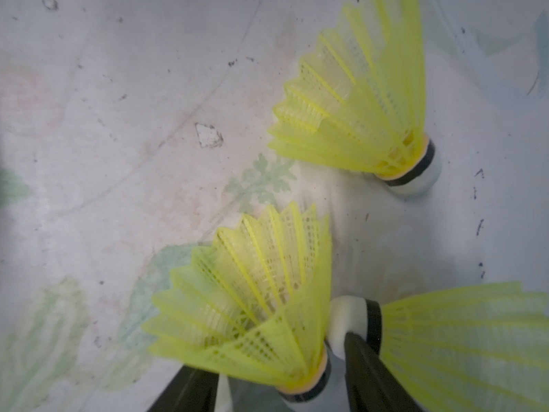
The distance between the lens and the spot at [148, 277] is 10.1 cm.
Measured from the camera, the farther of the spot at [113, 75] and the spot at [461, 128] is the spot at [461, 128].
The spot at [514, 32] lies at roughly 15.7 cm from the camera.
